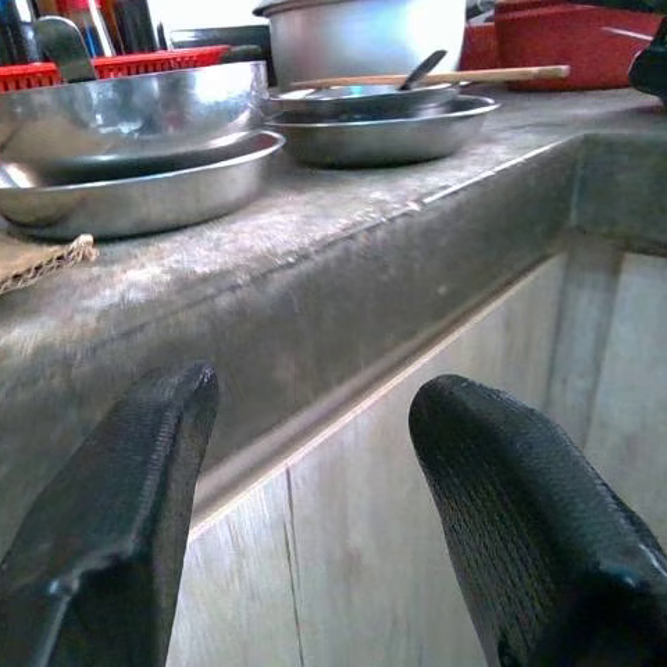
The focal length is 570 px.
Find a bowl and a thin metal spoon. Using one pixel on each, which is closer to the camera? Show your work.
Bowl: at (143, 117), depth ≈ 24.6 cm
Thin metal spoon: at (425, 63), depth ≈ 38.2 cm
Comparison: 24.6 < 38.2
Answer: bowl
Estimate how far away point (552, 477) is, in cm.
6.5
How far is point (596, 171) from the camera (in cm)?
40.4
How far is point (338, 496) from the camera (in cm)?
30.1
